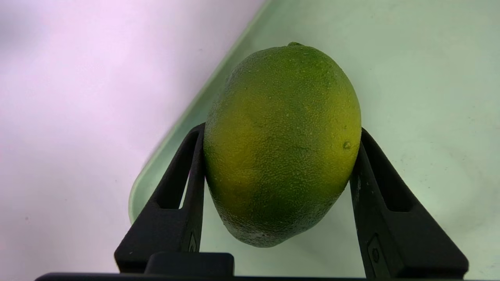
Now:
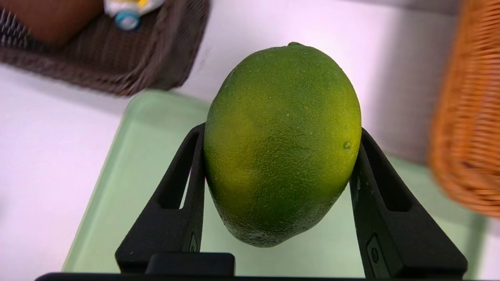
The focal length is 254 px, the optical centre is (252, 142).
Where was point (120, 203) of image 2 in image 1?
hidden
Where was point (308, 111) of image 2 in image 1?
moved
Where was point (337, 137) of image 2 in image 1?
moved
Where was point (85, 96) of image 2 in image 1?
out of view
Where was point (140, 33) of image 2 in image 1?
out of view
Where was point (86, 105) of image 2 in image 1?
out of view
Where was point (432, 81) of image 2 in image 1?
out of view
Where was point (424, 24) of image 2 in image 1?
out of view
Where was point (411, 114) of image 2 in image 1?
out of view
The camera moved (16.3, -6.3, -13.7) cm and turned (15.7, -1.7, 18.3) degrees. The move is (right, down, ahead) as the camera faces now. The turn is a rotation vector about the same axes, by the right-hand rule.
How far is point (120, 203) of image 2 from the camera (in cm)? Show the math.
In image 1: hidden, so can't triangulate
Depth ≈ 29.5 cm
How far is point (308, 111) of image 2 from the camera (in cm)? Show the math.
In image 1: it moved, so can't triangulate
Depth ≈ 8.4 cm
